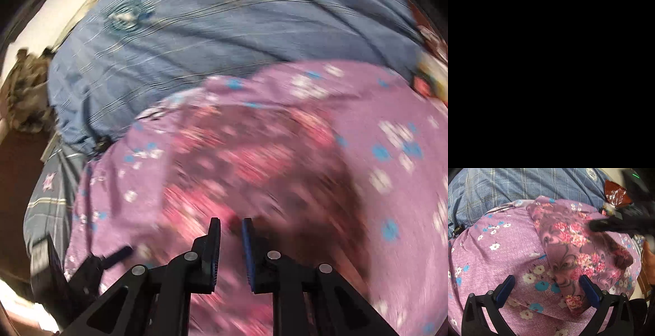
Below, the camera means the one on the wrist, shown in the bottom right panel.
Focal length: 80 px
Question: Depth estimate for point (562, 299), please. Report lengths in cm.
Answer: About 10.8 centimeters.

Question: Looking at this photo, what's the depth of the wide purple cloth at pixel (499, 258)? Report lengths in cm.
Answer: About 13.7 centimeters.

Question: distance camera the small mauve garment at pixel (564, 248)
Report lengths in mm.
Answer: About 127 millimeters.

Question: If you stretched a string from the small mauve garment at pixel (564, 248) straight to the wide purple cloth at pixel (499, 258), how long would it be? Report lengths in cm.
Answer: About 12.3 centimeters.

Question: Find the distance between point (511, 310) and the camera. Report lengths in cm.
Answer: About 8.7 centimeters.

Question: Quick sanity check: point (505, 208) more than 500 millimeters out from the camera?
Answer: No.

